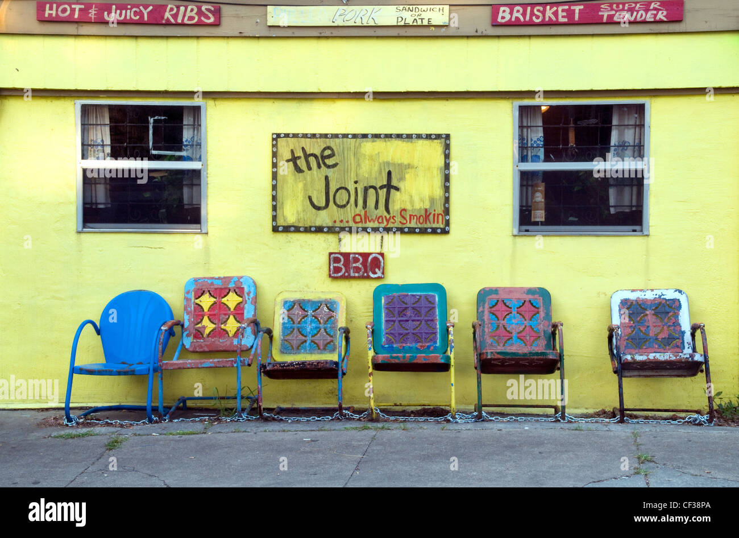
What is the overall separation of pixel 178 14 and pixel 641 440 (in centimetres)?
546

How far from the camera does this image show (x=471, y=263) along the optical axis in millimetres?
7348

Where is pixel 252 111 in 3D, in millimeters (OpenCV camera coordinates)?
(-1101, -1480, 7422)

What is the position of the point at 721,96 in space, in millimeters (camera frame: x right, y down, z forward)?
(3168, -1552, 7117)

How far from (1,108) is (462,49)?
4.34m

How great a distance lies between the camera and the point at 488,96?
729cm

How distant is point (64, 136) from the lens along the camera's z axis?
7.45m

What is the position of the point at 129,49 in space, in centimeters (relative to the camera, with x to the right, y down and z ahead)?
(-223, -204, 736)

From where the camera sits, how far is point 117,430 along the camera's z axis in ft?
21.7

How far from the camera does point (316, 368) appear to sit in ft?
22.0

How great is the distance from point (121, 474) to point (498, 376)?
3.53m

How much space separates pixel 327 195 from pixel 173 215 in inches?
58.7

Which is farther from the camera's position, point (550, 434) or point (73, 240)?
point (73, 240)

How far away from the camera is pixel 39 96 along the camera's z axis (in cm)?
742

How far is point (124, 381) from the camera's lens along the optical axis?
7496 millimetres

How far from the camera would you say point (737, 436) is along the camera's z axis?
6273 millimetres

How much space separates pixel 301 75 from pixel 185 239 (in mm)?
1871

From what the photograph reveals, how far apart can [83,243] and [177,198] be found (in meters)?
0.97

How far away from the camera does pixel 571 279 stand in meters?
7.28

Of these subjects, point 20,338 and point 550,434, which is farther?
point 20,338
